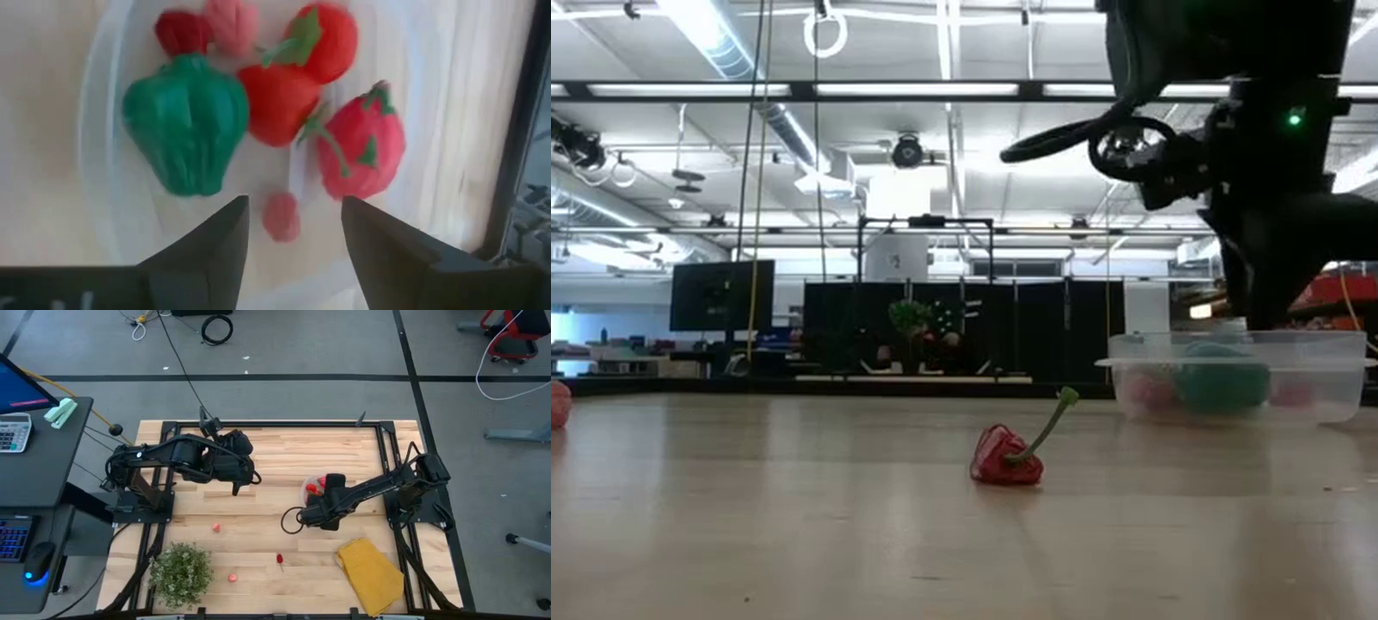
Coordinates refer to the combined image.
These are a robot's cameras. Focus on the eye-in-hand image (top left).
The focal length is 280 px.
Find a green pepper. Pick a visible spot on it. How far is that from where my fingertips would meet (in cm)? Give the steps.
Where the fingertips would meet: at (300, 204), depth ≈ 10.9 cm
Green pepper: at (185, 129), depth ≈ 10.3 cm
Ahead = object depth − fingertip depth = 10.3 − 10.9 = -0.6 cm
Right of the fingertips ≈ -4.3 cm
Down from the fingertips ≈ -2.9 cm
Straight-line distance = √(ahead² + right² + down²) = √((-0.6)² + (-4.3)² + (-2.9)²) = 5.2 cm
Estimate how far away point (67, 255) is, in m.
0.138
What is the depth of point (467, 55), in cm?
25.6
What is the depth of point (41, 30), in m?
0.110
